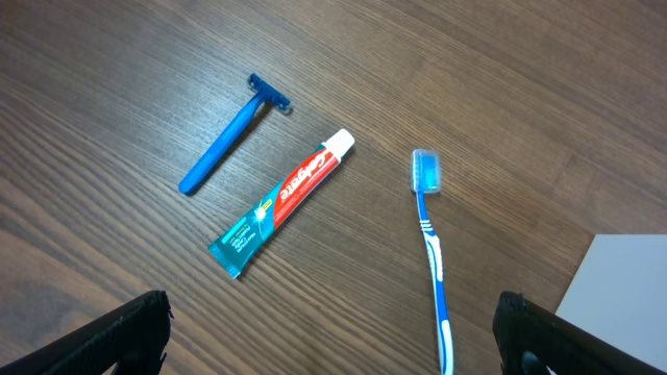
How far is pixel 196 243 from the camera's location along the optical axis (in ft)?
0.886

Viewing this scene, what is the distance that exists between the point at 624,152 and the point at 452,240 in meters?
0.192

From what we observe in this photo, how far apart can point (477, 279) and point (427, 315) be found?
0.174 feet

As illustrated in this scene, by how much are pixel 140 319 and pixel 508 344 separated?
9.3 centimetres

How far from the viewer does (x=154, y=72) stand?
28.7 centimetres

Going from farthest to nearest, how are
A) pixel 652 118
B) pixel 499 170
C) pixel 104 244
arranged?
1. pixel 652 118
2. pixel 499 170
3. pixel 104 244

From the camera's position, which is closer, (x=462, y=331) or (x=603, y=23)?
(x=462, y=331)

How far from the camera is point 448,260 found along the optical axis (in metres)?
0.286

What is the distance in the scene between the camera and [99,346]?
0.068m

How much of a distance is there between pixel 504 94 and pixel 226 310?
310mm

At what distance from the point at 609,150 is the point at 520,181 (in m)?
0.097

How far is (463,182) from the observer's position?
29.7 cm

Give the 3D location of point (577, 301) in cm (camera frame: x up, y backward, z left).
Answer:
(-9.2, -27.3, -19.9)

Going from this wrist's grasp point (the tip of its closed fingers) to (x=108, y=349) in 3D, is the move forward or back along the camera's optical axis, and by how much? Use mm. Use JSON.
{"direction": "back", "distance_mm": 25}

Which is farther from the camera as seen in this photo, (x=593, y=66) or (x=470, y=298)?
(x=593, y=66)

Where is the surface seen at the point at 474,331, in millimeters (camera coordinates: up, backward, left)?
(-119, -280, -117)

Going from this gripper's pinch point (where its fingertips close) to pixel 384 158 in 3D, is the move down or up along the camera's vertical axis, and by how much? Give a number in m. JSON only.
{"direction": "up", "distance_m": 0.059}

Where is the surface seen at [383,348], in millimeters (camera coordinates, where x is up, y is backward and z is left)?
(-129, -271, -39)

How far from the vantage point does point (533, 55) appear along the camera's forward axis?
0.323 m

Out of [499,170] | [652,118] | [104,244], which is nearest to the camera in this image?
[104,244]

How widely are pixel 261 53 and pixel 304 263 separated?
0.610 ft

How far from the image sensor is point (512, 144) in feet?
1.008

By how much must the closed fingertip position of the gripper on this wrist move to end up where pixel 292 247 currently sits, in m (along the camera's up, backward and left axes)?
(-0.014, -0.181, 0.033)

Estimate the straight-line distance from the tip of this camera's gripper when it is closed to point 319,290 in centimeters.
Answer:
18.5

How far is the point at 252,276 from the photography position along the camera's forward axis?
0.887 ft

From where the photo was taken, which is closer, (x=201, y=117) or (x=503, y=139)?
(x=201, y=117)

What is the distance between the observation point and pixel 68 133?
10.75 inches
